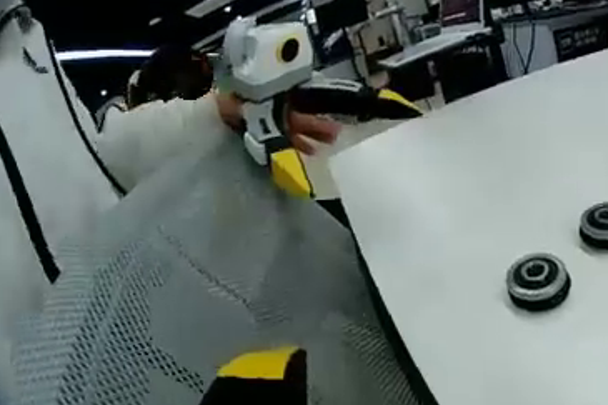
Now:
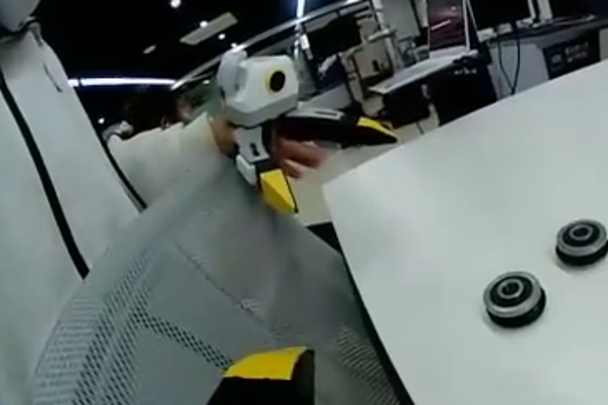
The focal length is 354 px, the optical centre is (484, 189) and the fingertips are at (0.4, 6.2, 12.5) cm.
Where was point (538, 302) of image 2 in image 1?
[563, 286]
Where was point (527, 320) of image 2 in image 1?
[551, 304]
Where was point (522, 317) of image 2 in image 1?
[546, 301]
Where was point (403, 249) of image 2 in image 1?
[417, 227]
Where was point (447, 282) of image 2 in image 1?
[466, 262]
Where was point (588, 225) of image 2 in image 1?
out of view
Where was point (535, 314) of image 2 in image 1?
[560, 298]
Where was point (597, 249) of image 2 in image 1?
out of view
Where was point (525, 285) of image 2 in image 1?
[550, 268]
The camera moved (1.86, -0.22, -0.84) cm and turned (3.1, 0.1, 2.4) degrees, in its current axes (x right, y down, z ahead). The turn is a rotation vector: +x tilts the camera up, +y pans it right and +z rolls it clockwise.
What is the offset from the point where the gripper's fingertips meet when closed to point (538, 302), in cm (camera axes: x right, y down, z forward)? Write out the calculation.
Match in image 1: (563, 286)
Lens distortion: small
With the camera's turn undone = (563, 286) rotated by (-3.1, -0.1, -2.4) degrees = (568, 303)
Parallax in x = 568 - 538 = 30 px
Pixels from centre = 568 - 484 = 84 px
Depth = (focal length × move right - pixels from centre × move ahead) / parallax = (354 × 1.86 - 84 × (-0.84)) / 30 = (658.44 - (-70.56)) / 30 = 729 / 30 = 24.3 cm
Right of the camera ≈ 3.9 cm
Down from the camera ≈ 8.1 cm
From the fingertips = (right, down, depth) - fingertips = (3.9, 8.1, 24.3) - (0.4, 6.2, 12.5) = (3.5, 1.9, 11.8) cm
Would the fingertips close on that exact spot? no
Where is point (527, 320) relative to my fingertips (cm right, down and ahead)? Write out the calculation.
Match in image 1: (551, 304)
Lens distortion: small
With the camera's turn undone = (551, 304) rotated by (-3.1, -0.1, -2.4) degrees = (557, 323)
Parallax in x = 557 - 527 = 30 px
Pixels from centre = 557 - 484 = 73 px
Depth = (focal length × move right - pixels from centre × move ahead) / parallax = (354 × 1.86 - 73 × (-0.84)) / 30 = (658.44 - (-61.32)) / 30 = 719.76 / 30 = 24.0 cm
Right of the camera ≈ 3.0 cm
Down from the camera ≈ 9.4 cm
From the fingertips = (right, down, depth) - fingertips = (3.0, 9.4, 24.0) - (0.4, 6.2, 12.5) = (2.6, 3.2, 11.5) cm
Would the fingertips close on that exact spot? no
